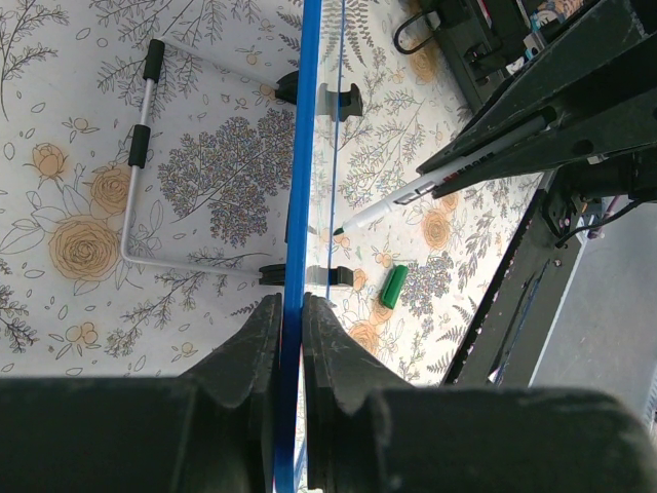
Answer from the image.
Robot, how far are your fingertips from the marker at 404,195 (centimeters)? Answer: 12.4
